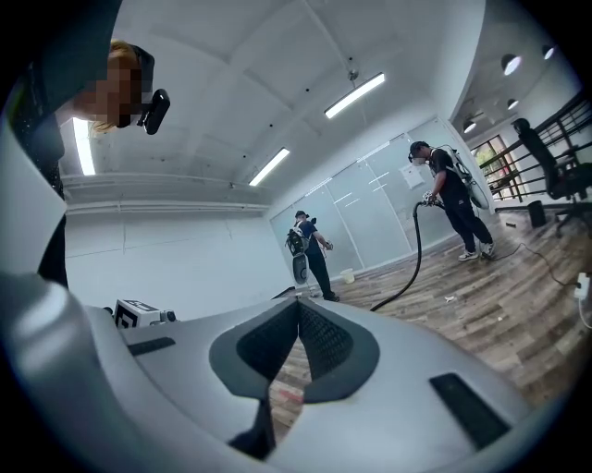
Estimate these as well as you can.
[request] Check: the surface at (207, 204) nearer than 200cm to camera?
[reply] No
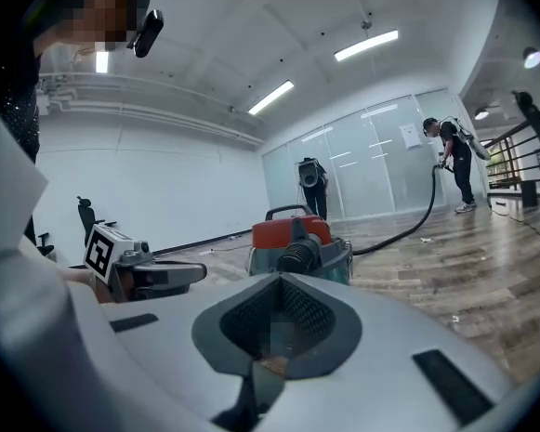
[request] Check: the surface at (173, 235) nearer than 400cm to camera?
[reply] Yes
